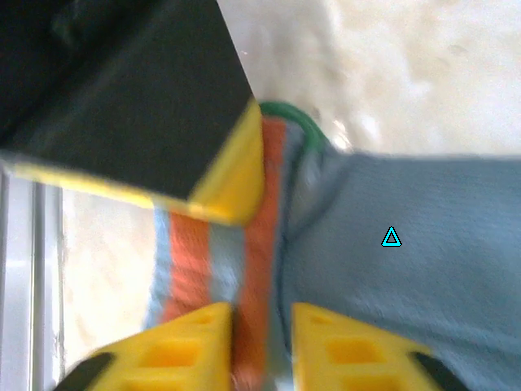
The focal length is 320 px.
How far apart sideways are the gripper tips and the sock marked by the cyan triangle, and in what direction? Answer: Right: 0.042 m
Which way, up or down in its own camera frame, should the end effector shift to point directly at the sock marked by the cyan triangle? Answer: Up
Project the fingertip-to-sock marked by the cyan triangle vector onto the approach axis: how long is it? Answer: 0.019 m
